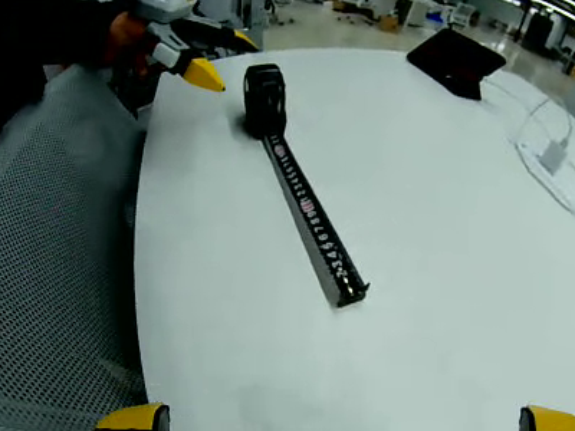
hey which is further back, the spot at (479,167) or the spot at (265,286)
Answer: the spot at (479,167)
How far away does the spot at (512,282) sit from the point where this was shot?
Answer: roughly 231 mm
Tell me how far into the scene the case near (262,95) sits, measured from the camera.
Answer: roughly 360 mm
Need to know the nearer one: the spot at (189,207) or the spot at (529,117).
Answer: the spot at (189,207)
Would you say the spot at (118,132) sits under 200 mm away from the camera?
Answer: no
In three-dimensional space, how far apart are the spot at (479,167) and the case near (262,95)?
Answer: roughly 297 mm
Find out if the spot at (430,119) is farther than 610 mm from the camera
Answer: no
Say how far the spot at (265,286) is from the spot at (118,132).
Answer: roughly 317 mm
